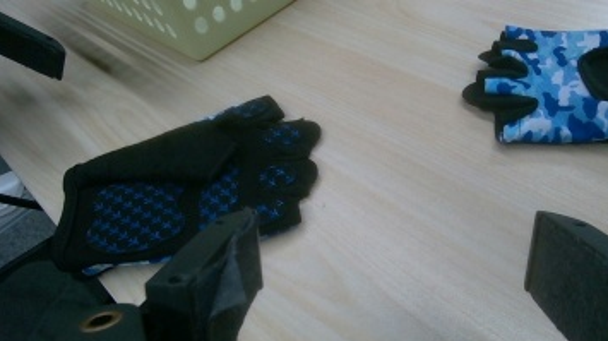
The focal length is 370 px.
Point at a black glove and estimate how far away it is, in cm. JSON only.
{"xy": [185, 194], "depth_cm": 17.7}
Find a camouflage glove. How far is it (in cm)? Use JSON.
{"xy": [596, 81], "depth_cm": 18.1}
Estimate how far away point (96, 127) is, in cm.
23.1
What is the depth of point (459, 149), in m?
0.183
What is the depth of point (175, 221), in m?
0.165
